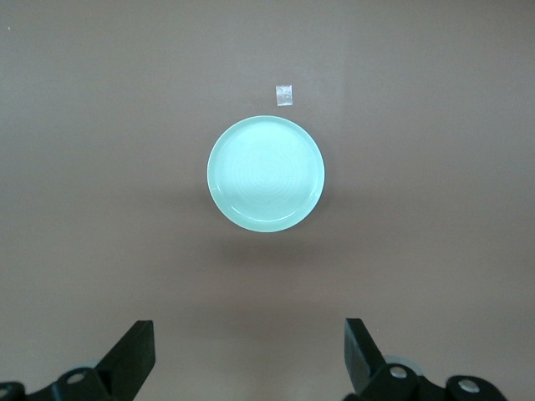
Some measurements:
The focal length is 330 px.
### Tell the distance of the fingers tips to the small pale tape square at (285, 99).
That's about 409mm.

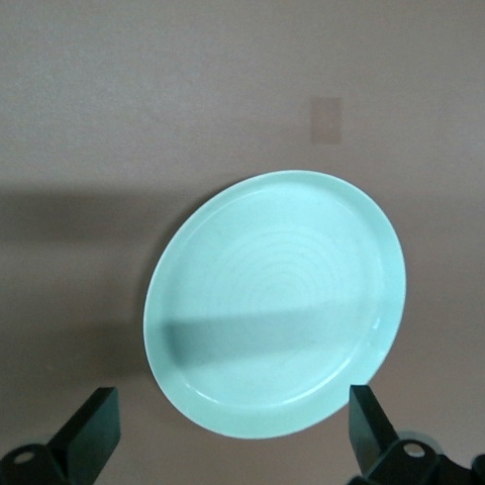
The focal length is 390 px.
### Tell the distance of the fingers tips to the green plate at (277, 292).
That's about 111mm.

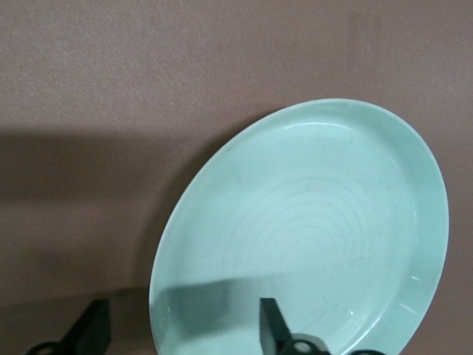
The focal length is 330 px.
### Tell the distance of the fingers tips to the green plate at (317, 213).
That's about 90mm.

